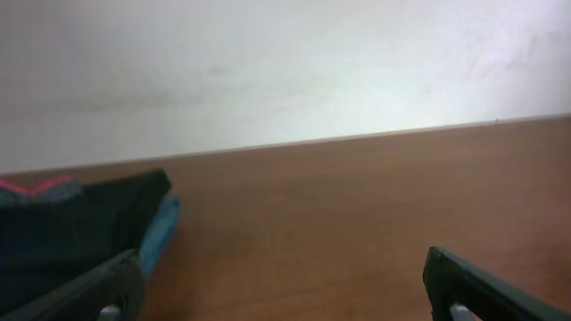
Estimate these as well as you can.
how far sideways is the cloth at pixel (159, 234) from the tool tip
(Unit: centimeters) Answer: left by 16.1
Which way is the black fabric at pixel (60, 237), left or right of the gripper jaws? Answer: left
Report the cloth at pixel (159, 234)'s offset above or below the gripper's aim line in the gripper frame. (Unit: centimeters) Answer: down by 17.4
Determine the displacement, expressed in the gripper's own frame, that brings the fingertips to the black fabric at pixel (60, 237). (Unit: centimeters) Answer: left by 20.5, then down by 10.5, then forward by 13.2
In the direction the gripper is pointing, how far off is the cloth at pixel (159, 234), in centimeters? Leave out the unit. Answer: 21.7
